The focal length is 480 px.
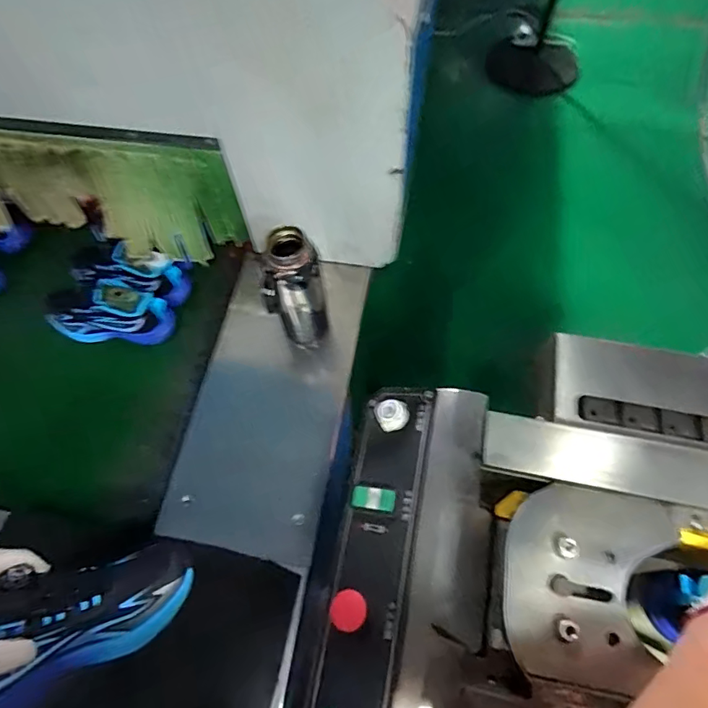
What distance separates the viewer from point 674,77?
165.9 cm

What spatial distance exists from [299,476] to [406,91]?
21.55 inches

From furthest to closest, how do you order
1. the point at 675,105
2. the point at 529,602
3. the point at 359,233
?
the point at 675,105, the point at 359,233, the point at 529,602

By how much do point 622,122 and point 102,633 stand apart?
2.131 m

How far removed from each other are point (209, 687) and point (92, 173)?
31.90 inches

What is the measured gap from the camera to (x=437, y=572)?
1.719 feet

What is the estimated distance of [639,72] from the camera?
1.708m

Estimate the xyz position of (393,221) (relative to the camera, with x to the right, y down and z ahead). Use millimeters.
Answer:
(65, -218, 794)

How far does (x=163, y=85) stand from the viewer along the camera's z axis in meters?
0.669

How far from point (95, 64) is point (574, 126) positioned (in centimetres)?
177.4

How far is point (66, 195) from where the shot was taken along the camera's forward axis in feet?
2.863

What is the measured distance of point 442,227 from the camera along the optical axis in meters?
2.259

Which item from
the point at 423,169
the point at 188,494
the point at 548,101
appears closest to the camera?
the point at 188,494

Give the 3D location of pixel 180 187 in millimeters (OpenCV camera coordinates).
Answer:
(-294, -283, 815)

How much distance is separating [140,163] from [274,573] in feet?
2.205

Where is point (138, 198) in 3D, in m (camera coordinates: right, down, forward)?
(-0.381, -0.274, 0.850)

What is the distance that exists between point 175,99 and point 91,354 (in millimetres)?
544

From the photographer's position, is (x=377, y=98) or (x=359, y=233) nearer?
(x=377, y=98)

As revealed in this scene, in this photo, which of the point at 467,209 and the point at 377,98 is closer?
the point at 377,98

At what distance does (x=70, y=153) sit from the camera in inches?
31.18

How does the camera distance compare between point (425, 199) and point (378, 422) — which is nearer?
point (378, 422)

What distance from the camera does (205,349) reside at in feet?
2.773

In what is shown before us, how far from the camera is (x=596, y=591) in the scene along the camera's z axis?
418 mm
